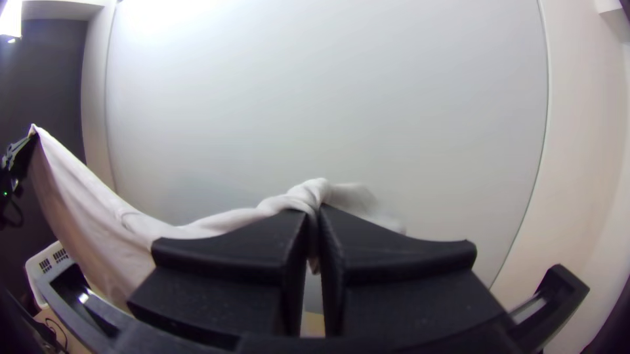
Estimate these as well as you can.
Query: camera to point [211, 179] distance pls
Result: Depth: 67.7 centimeters.
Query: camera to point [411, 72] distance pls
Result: Depth: 48.2 centimeters.
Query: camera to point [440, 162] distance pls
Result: Depth: 51.5 centimeters.
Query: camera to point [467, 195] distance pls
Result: Depth: 51.5 centimeters.
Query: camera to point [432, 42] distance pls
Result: Depth: 45.1 centimeters.
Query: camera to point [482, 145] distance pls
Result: Depth: 47.8 centimeters.
